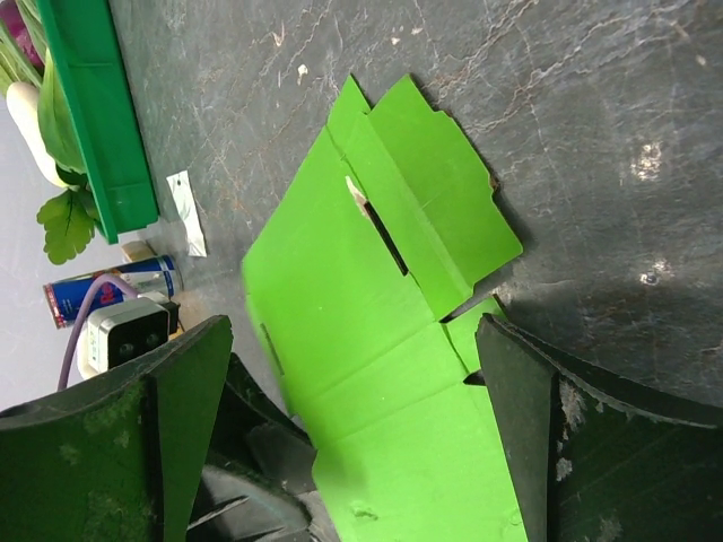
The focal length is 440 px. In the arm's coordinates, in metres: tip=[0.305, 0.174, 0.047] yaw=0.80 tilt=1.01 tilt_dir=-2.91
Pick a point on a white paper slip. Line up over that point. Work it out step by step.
White paper slip: pixel (179, 183)
Going straight down, the gripper lands at: (426, 297)
Error right in the image ≈ -0.318 m
Error up in the image ≈ -0.011 m, ignoring height (the point only appears above the landing spot because of the viewpoint)
Image right, in the arm's axes = (cos(yaw), sin(yaw)) = (cos(0.80), sin(0.80)) = (0.697, 0.717)
Image up, in the arm's axes = (-sin(yaw), cos(yaw)) = (-0.717, 0.697)
Move = error right × image right + error up × image up = -0.318 × (0.697, 0.717) + (-0.011) × (-0.717, 0.697) = (-0.214, -0.236) m
New position = tip + move = (0.305, 0.174) + (-0.214, -0.236) = (0.091, -0.062) m
Length of the move = √((-0.214)² + (-0.236)²) = 0.319 m
Lined up to begin with (within 0.02 m)? 0.319 ≥ 0.02, so no
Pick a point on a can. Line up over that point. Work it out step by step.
Can: pixel (154, 273)
Going straight down, the gripper lands at: (426, 297)
Error right in the image ≈ -0.411 m
Error up in the image ≈ -0.129 m, ignoring height (the point only appears above the landing spot because of the viewpoint)
Image right, in the arm's axes = (cos(yaw), sin(yaw)) = (cos(0.80), sin(0.80)) = (0.697, 0.717)
Image up, in the arm's axes = (-sin(yaw), cos(yaw)) = (-0.717, 0.697)
Move = error right × image right + error up × image up = -0.411 × (0.697, 0.717) + (-0.129) × (-0.717, 0.697) = (-0.194, -0.385) m
New position = tip + move = (0.305, 0.174) + (-0.194, -0.385) = (0.111, -0.211) m
Length of the move = √((-0.194)² + (-0.385)²) = 0.431 m
Lined up to begin with (within 0.02 m)? 0.431 ≥ 0.02, so no
